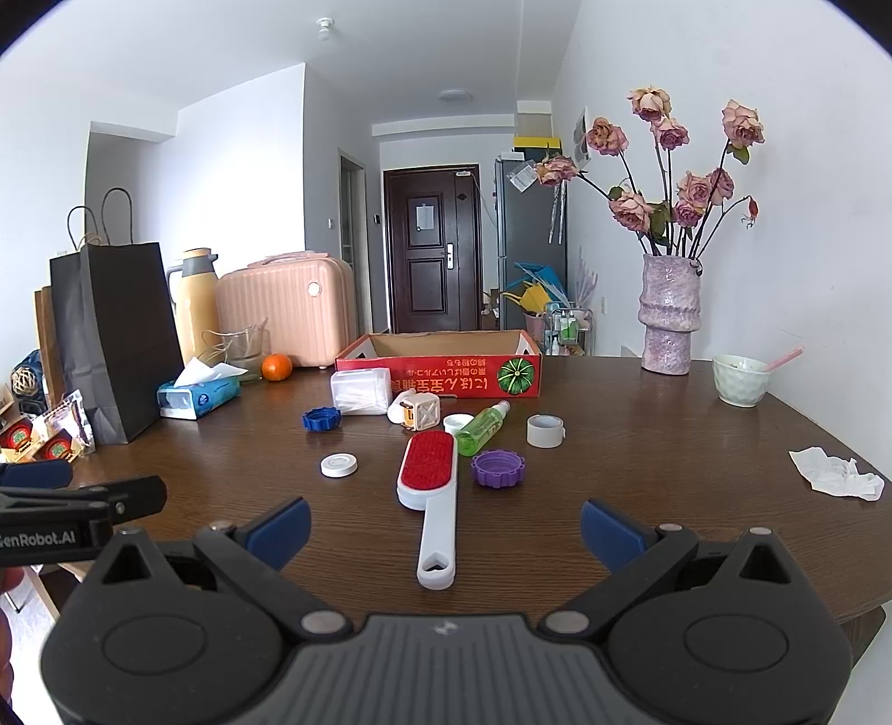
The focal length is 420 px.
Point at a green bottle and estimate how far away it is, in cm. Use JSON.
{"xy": [483, 429], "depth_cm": 48.4}
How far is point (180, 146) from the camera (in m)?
2.562
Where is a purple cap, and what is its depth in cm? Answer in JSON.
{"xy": [498, 469], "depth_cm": 40.6}
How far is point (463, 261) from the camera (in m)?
4.804
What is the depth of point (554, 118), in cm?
296.6
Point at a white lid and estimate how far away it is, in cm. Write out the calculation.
Pixel: (339, 465)
Edge pixels: (320, 468), (357, 462)
Span in pixels = sqrt((357 - 320)^2 + (468 - 462)^2) = 37 px
Physical span ≈ 4.1 cm
Distance from the camera = focal length * physical span / span in pixels = 420 * 4.1 / 37 = 46.5 cm
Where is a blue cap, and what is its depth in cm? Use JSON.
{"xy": [321, 419], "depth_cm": 54.0}
